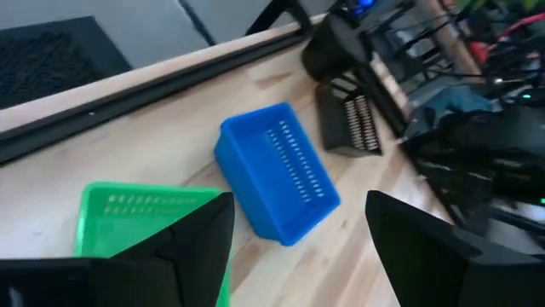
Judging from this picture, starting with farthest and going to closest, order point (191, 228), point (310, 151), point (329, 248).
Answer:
point (329, 248)
point (310, 151)
point (191, 228)

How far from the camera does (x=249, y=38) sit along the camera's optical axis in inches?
17.99

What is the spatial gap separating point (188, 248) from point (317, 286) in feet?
1.160

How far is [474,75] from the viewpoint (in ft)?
5.290

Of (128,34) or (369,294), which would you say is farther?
(128,34)

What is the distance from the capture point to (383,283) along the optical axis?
1.500 ft

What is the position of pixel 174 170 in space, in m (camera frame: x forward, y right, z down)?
(0.310, -0.114, 0.017)

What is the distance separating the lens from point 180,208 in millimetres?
274

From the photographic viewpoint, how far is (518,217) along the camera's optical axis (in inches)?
24.64

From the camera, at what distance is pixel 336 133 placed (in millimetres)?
457

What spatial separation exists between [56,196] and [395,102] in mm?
706

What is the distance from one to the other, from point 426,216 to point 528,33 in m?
2.318

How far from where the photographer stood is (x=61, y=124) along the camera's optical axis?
0.250 m

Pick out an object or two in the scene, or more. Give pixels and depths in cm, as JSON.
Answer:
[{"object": "green basket", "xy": [128, 212], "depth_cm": 25.6}]

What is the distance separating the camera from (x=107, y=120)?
28.6 cm

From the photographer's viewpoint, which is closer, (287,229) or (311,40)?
(287,229)

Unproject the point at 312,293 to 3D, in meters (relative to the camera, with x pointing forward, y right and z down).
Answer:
(0.364, 0.050, 0.182)

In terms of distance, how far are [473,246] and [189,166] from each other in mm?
299
